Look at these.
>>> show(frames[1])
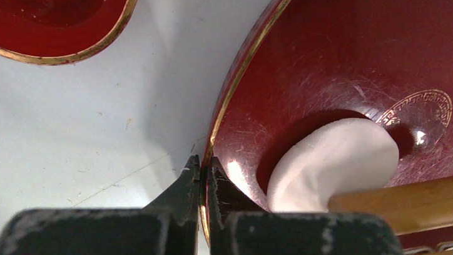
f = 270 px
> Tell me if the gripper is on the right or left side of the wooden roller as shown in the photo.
Left
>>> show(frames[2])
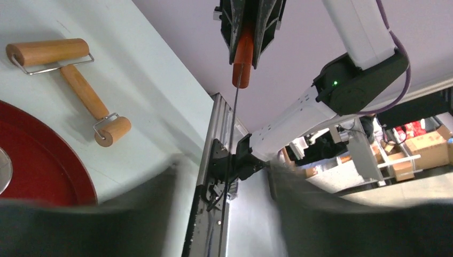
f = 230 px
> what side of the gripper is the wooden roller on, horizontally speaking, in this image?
Left
